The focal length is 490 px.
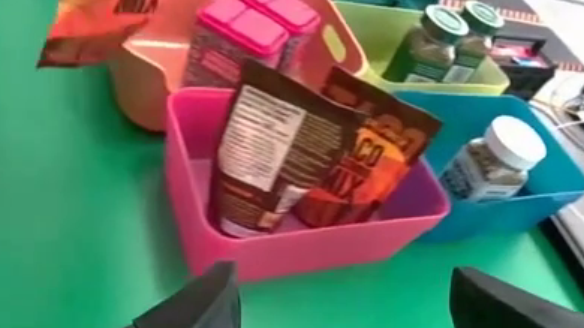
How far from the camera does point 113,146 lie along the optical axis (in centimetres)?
36.9

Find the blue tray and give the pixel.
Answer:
[523,198]

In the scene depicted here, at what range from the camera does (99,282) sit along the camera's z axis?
293 millimetres

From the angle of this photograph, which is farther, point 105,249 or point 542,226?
point 542,226

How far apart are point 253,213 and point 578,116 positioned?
2923mm

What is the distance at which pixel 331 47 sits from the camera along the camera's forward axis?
0.458 m

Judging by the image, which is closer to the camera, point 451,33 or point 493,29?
point 451,33

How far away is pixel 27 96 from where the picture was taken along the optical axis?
1.224 feet

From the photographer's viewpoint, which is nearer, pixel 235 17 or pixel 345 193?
pixel 345 193

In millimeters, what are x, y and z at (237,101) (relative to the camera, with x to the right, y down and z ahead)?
(-33, -37, 298)

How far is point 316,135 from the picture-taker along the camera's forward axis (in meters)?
0.301

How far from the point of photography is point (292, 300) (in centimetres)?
32.9

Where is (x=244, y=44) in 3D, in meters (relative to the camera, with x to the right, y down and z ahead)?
(-0.035, -0.088, 0.370)

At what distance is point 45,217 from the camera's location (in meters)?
0.311

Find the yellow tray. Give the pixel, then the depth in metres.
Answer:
(396,66), 0.496 metres

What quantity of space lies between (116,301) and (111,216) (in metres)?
0.064

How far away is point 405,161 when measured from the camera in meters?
0.332

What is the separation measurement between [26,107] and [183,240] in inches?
6.26

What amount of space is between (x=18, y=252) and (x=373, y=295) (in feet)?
0.778
